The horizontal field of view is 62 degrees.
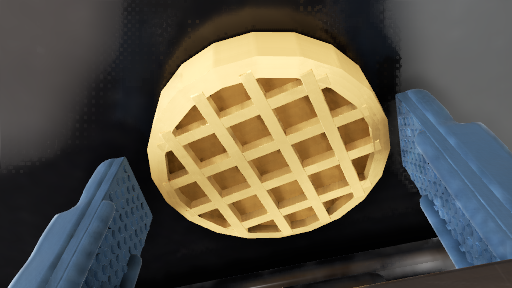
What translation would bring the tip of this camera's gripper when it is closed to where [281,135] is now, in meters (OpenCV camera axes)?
(0.005, -0.008, -0.015)

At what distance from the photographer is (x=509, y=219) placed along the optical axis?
0.270 feet

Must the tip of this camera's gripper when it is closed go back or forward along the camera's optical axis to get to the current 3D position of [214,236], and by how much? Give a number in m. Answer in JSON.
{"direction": "forward", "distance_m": 0.048}

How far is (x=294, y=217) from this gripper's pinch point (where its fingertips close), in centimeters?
3.3

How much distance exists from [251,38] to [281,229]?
7.7cm

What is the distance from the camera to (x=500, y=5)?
0.446 ft

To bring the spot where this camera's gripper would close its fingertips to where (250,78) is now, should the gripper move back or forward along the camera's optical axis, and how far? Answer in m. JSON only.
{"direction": "back", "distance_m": 0.029}

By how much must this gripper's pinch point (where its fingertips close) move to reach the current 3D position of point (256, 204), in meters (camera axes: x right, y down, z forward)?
(-0.003, 0.018, 0.012)

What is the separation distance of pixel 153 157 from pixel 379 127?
0.076 meters

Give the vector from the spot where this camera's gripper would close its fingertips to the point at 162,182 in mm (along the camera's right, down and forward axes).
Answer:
(-36, 8, -3)

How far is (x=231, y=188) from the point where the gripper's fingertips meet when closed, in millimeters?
17

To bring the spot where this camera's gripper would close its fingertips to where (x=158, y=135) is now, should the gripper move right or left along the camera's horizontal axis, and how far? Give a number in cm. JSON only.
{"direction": "left", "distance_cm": 3.5}

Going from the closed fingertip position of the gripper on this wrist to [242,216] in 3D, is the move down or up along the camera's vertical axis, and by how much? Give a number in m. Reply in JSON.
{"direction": "down", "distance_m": 0.023}

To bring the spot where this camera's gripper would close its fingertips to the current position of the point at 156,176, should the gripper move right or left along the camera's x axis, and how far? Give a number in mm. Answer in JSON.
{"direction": "left", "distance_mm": 38}

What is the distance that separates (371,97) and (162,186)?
0.078m

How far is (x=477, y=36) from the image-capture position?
142 mm

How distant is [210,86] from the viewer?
0.126 m

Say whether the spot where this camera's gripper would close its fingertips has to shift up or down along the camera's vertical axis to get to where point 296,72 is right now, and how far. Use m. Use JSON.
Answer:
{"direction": "up", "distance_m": 0.026}

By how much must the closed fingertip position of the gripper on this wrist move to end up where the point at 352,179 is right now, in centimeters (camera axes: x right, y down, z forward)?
(3.2, 0.7, 0.0)

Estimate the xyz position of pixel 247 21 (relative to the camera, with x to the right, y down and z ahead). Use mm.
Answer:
(-3, -39, 134)
